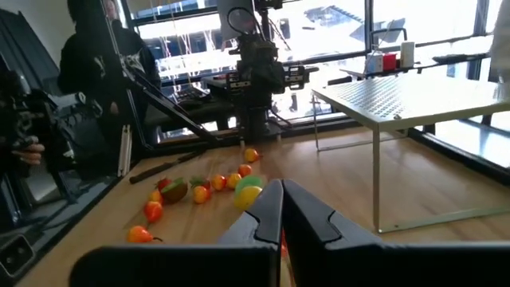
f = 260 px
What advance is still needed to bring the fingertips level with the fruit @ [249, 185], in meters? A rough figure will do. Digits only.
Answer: 0.31
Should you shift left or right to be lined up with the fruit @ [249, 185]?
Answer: left
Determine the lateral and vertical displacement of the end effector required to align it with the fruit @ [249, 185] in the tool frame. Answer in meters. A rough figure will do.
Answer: 0.03 left, 0.18 down
